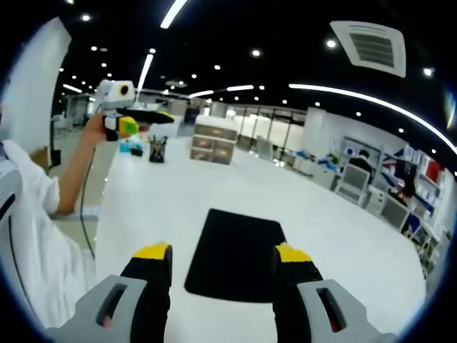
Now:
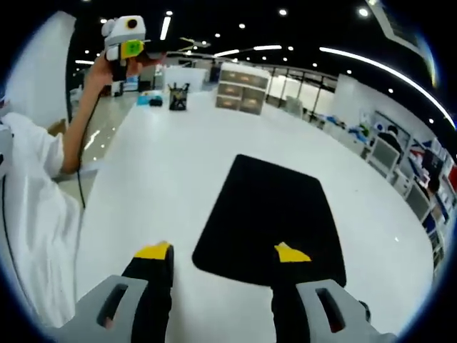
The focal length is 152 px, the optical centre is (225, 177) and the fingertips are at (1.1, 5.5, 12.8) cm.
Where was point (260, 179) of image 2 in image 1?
[229, 229]
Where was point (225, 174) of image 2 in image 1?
[200, 230]
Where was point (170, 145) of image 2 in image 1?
[154, 201]
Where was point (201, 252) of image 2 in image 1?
[190, 282]
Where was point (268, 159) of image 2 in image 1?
[236, 211]
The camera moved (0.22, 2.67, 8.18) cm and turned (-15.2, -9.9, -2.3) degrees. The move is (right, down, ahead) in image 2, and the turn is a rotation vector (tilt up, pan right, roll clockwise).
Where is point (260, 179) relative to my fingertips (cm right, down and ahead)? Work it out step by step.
Match in image 1: (229, 229)
Lens distortion: small
With the camera's turn undone = (229, 229) rotated by (15.2, 9.9, 2.3) degrees = (254, 188)
Shift in y = 188 - 179 = 9 px, too small to triangulate
Depth ≈ 27.0 cm
Right of the camera ≈ 6.4 cm
Down from the camera ≈ 0.4 cm
Offset = (right, down, depth) - fingertips = (6.4, 0.4, 27.0) - (1.1, 5.5, 12.8) = (5.3, -5.1, 14.2) cm
Between the fingers? no
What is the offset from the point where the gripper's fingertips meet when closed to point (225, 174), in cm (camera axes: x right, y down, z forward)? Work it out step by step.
Match in image 1: (200, 230)
Lens distortion: too large to triangulate
Depth ≈ 26.5 cm
Right of the camera = (x - centre x) * depth / focal length = (225 - 225) * 26.5 / 152 = 0.0 cm
Down from the camera = (y - centre y) * depth / focal length = (174 - 177) * 26.5 / 152 = -0.5 cm
Offset = (right, down, depth) - fingertips = (0.0, -0.5, 26.5) - (1.1, 5.5, 12.8) = (-1.1, -6.0, 13.7) cm
Between the fingers? no
